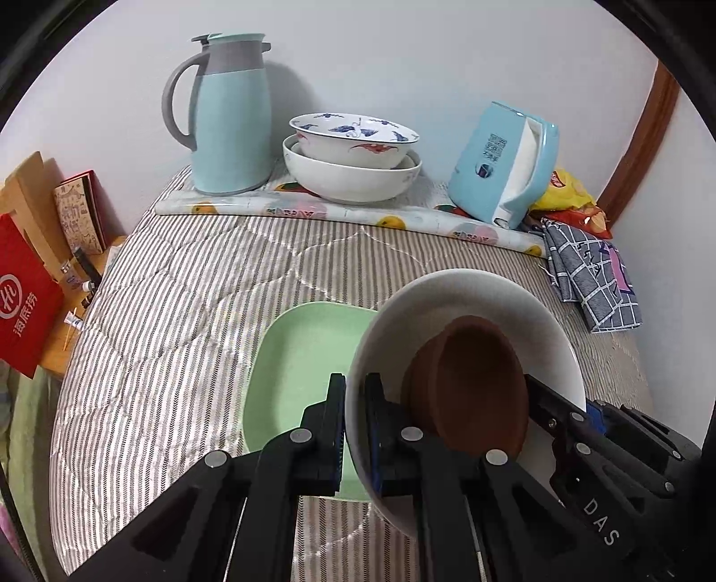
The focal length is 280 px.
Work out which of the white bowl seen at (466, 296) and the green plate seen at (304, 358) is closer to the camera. white bowl
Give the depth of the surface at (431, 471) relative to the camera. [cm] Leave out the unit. 6.1
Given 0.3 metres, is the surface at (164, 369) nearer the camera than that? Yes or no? yes
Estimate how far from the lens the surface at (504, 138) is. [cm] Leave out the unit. 29.6
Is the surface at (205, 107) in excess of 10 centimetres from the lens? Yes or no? yes
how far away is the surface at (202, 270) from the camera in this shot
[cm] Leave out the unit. 26.8
